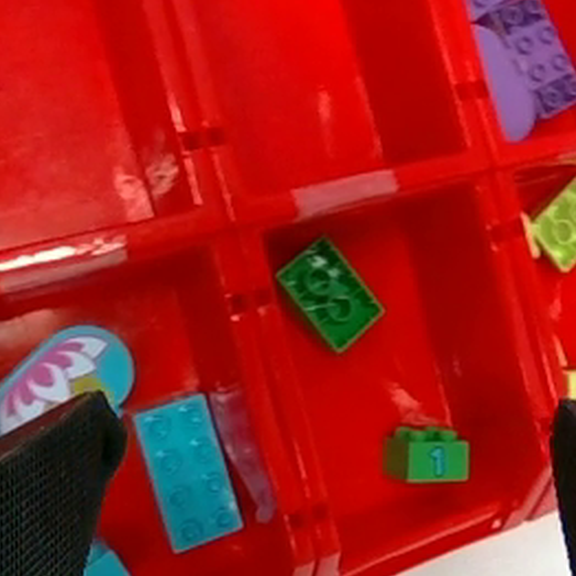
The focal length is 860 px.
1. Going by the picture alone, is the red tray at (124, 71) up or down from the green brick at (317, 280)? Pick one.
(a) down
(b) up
b
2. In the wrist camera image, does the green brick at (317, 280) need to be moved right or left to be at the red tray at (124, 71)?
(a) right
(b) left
b
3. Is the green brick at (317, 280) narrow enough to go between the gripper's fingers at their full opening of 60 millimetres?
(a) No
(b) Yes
b
